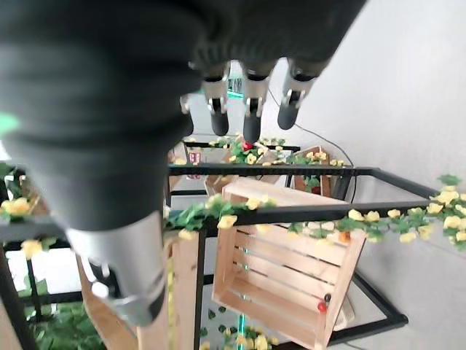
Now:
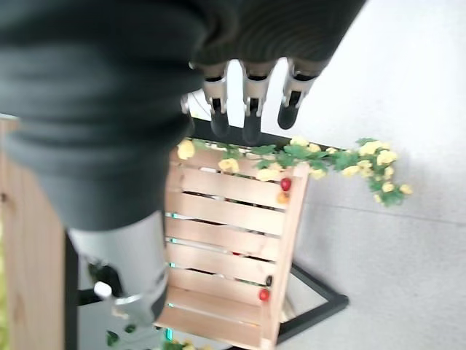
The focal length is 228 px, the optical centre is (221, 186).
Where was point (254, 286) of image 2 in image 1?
[315, 298]
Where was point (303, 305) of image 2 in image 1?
[365, 311]
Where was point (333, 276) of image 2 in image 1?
[397, 296]
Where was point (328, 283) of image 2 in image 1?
[391, 300]
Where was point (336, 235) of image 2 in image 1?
[405, 260]
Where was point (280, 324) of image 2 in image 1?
[333, 332]
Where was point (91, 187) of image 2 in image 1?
on the gripper
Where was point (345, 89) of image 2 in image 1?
[437, 115]
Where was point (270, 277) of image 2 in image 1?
[329, 295]
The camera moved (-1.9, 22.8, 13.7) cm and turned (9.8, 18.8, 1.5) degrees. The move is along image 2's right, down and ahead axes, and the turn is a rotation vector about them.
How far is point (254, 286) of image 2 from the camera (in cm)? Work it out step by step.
In image 1: (315, 298)
Lens distortion: small
Corrected for the turn = (315, 298) rotated by (-9.8, -18.8, -1.5) degrees = (244, 338)
Disparity in y = 338 − 286 = 52 px
Pixels from centre = 338 − 186 = 152 px
Depth = (focal length × move down − pixels from centre × move ahead) ÷ disparity = (228 × 22.8 − 152 × 13.7) ÷ 52 = (5198.4 − 2082.4) ÷ 52 = 3116 ÷ 52 = 59.9 cm
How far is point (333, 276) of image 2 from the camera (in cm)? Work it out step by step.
In image 1: (397, 296)
Lens distortion: small
Corrected for the turn = (397, 296) rotated by (-9.8, -18.8, -1.5) degrees = (312, 320)
Disparity in y = 320 − 276 = 44 px
Pixels from centre = 320 − 186 = 134 px
Depth = (focal length × move down − pixels from centre × move ahead) ÷ disparity = (228 × 22.8 − 134 × 13.7) ÷ 44 = (5198.4 − 1835.8) ÷ 44 = 3362.6 ÷ 44 = 76.4 cm
